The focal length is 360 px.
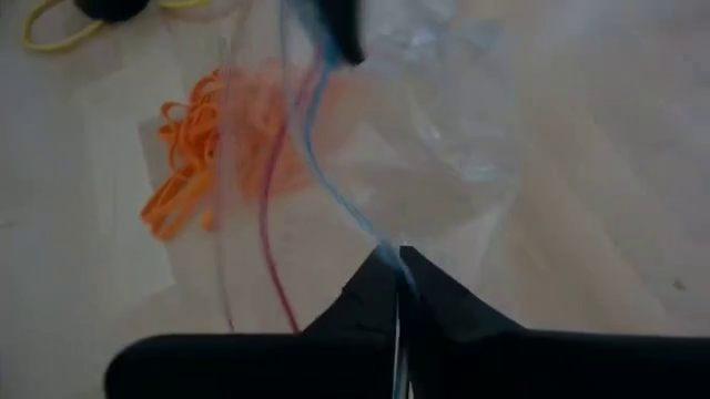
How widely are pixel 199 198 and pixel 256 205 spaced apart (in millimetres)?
40

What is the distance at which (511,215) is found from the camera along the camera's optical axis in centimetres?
22.6

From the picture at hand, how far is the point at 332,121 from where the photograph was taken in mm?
262

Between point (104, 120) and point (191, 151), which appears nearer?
point (191, 151)

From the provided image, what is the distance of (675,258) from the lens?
0.685ft

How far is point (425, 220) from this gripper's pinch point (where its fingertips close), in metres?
0.125

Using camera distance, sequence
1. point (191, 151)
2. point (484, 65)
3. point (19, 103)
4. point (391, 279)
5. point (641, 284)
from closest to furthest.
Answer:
point (391, 279) < point (641, 284) < point (191, 151) < point (484, 65) < point (19, 103)

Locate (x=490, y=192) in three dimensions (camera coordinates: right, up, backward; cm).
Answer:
(8.6, 0.6, -23.3)

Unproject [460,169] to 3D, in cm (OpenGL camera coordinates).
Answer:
(6.9, 2.2, -24.1)

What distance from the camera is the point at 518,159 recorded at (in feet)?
0.787

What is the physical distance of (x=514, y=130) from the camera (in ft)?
0.812

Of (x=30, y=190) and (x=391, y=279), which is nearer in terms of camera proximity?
(x=391, y=279)

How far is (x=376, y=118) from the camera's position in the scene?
0.260 m

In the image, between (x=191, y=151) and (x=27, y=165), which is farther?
(x=27, y=165)

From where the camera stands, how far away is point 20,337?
0.225 metres

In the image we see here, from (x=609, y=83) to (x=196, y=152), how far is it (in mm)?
294

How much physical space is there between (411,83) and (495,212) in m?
0.113

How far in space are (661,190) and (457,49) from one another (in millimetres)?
167

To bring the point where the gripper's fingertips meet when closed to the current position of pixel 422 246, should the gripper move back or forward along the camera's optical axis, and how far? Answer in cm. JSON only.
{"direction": "forward", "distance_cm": 11.5}

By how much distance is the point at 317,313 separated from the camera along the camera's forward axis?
215 millimetres

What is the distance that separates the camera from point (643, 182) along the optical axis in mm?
227

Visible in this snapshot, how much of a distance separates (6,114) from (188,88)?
0.506 feet

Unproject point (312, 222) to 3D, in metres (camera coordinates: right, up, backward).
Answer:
(-0.029, -0.013, -0.236)

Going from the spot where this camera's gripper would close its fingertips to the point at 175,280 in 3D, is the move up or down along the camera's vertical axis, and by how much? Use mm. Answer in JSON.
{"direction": "down", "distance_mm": 32}

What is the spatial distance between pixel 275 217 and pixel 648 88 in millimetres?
274

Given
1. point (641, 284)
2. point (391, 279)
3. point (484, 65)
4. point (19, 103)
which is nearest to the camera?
point (391, 279)

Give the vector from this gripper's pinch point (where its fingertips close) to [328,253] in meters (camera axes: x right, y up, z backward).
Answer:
(-0.028, -0.014, -0.118)
